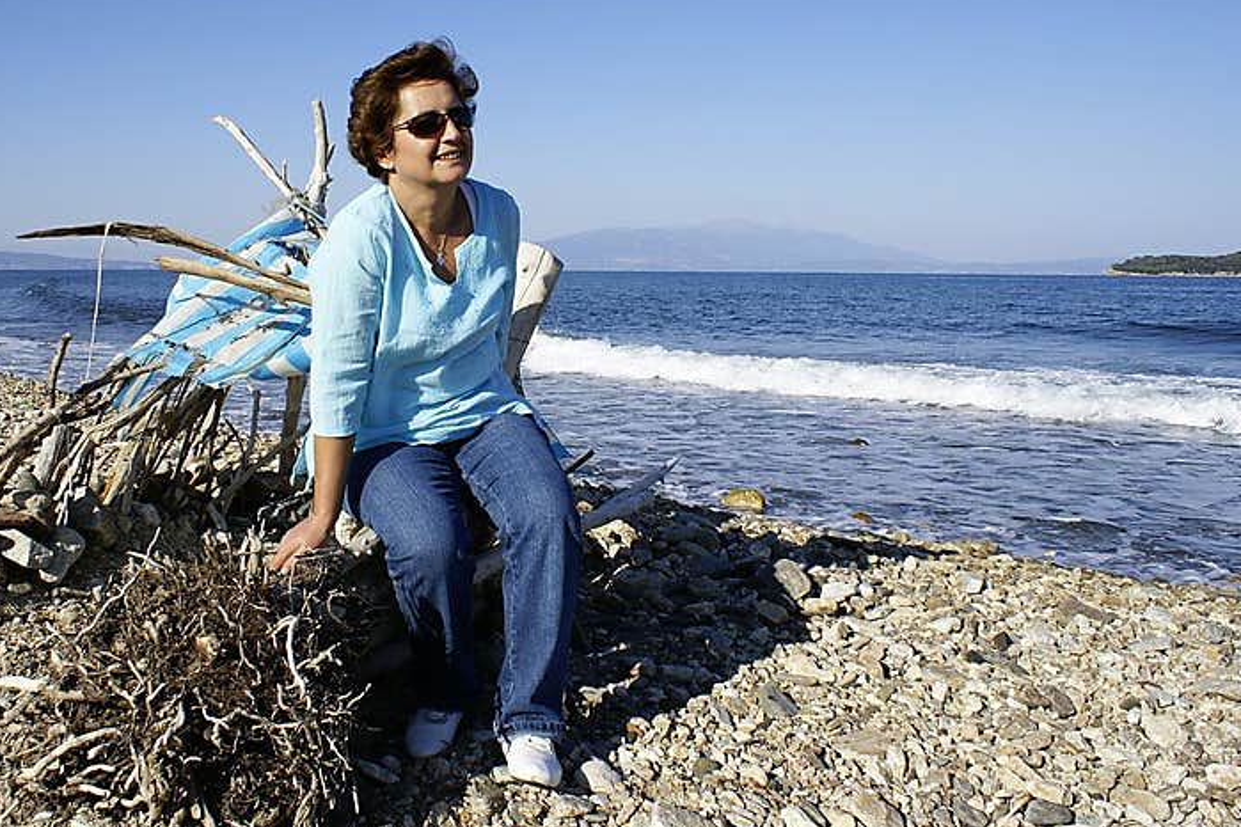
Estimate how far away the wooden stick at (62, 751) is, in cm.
272.7
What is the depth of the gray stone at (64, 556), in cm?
397.3
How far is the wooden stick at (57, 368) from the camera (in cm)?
421.1
